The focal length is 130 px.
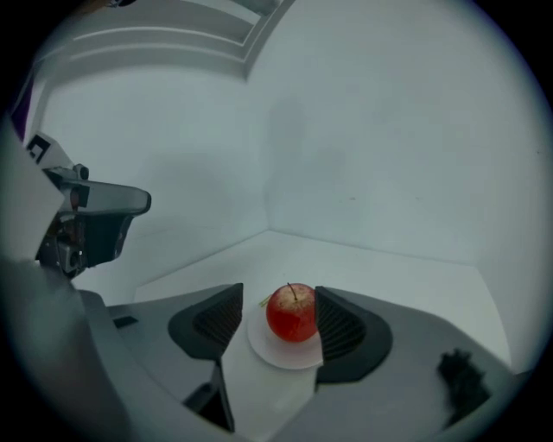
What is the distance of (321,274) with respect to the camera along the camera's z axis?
0.970 feet

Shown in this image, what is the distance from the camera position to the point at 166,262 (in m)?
0.382

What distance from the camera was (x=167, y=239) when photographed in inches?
15.10

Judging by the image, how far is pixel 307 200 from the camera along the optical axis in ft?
1.524

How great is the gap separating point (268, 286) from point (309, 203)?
0.309m

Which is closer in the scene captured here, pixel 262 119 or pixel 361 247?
pixel 361 247

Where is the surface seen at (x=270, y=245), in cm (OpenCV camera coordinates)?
(-2.8, 9.9, 49.4)

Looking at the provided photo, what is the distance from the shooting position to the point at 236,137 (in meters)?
0.518

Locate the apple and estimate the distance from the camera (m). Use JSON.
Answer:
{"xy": [293, 313], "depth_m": 0.136}

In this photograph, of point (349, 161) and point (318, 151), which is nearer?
point (349, 161)

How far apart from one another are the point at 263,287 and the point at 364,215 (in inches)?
13.20

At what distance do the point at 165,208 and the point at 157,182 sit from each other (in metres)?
0.094

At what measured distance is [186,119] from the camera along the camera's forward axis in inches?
14.39

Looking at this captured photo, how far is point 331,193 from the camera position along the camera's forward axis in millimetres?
391

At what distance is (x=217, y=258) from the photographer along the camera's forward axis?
446 mm

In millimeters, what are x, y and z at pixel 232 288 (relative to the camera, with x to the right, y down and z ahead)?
(-32, 48, 82)

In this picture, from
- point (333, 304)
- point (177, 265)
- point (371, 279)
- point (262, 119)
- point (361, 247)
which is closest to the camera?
point (333, 304)

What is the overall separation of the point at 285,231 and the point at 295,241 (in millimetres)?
110

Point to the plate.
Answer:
(281, 355)
